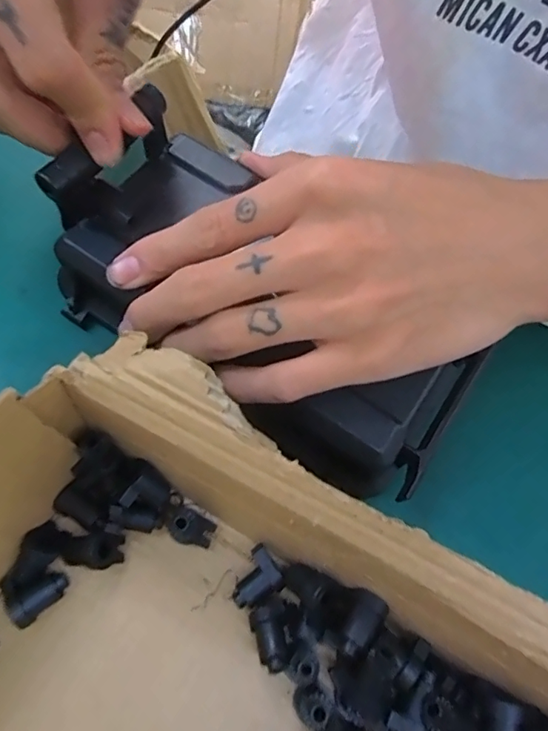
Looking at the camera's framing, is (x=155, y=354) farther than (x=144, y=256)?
No

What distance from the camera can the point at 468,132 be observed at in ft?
0.889

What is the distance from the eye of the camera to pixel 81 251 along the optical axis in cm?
20.6

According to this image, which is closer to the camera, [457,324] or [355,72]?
[457,324]

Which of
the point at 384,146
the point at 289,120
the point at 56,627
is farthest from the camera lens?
the point at 289,120

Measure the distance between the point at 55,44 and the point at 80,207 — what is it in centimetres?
6.6

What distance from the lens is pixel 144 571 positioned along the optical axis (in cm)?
18.7

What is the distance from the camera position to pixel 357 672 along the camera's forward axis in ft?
0.526

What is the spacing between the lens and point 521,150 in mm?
269

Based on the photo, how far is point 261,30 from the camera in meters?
0.907

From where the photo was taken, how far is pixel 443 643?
0.163 meters

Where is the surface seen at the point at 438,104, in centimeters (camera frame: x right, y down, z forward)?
(8.8, -13.9, 26.4)

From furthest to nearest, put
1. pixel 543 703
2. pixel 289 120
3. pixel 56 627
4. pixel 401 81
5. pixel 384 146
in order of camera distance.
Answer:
pixel 289 120
pixel 384 146
pixel 401 81
pixel 56 627
pixel 543 703

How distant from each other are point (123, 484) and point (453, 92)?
249 mm

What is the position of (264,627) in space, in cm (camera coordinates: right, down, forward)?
(-0.3, 9.1, 17.2)

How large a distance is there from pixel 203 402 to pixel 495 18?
22.6 centimetres

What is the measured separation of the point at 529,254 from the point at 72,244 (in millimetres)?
176

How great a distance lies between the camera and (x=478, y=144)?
275 millimetres

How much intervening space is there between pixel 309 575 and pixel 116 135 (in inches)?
6.90

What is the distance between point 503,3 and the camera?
225mm

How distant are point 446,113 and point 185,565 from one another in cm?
25.8

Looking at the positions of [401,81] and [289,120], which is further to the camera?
[289,120]

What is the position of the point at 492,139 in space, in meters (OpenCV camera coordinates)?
(0.119, -0.123, 0.270)
